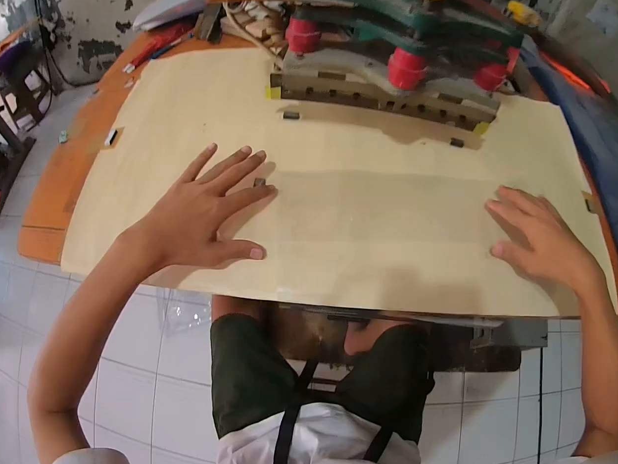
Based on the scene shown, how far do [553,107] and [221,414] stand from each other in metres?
0.946

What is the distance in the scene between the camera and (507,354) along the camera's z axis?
1094mm

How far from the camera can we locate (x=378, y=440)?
393 millimetres

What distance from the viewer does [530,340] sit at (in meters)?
0.944

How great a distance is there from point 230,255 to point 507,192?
357 millimetres

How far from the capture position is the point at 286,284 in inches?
12.77

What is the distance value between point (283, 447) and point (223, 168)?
412 millimetres

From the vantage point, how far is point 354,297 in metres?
0.318

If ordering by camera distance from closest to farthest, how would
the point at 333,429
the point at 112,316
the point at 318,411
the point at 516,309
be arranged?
1. the point at 112,316
2. the point at 516,309
3. the point at 333,429
4. the point at 318,411

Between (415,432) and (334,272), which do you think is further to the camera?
(415,432)

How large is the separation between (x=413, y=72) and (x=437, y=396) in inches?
47.87

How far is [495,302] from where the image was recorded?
0.323 metres

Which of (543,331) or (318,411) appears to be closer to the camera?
(318,411)

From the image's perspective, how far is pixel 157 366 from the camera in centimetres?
105.4

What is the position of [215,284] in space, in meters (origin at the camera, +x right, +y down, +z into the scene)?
(-0.103, 0.055, 0.322)

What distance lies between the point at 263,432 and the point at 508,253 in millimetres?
461

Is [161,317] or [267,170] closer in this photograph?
[267,170]

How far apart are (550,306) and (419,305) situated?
0.212m

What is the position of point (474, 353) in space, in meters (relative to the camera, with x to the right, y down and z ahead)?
(0.698, 0.505, 1.089)

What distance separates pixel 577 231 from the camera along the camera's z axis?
0.364 meters

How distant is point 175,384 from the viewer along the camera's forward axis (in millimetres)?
1058

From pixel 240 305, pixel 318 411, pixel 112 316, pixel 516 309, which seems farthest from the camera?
pixel 240 305

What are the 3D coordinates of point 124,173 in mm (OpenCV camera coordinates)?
(-286, -97, 407)
